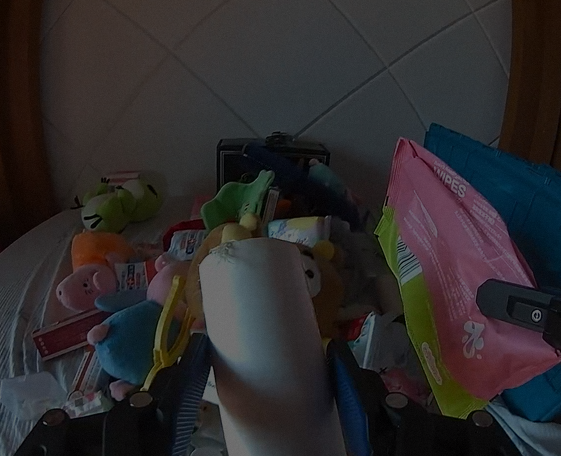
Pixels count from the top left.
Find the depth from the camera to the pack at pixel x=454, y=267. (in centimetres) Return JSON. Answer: {"estimate_cm": 14.7}
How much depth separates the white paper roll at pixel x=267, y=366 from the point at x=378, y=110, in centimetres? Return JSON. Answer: {"estimate_cm": 70.8}
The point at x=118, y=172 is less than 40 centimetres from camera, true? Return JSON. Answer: {"estimate": false}
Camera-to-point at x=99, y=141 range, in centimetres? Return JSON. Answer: {"estimate_cm": 77.1}
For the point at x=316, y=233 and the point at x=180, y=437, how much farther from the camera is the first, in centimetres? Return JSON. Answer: {"estimate_cm": 35.4}
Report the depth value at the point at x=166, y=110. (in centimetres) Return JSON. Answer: {"estimate_cm": 76.0}
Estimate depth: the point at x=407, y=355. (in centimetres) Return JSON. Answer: {"estimate_cm": 39.8}
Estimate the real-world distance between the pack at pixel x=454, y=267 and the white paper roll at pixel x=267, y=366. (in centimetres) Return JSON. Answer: {"estimate_cm": 11.9}
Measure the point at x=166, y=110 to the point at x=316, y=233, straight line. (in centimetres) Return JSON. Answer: {"estimate_cm": 60.2}
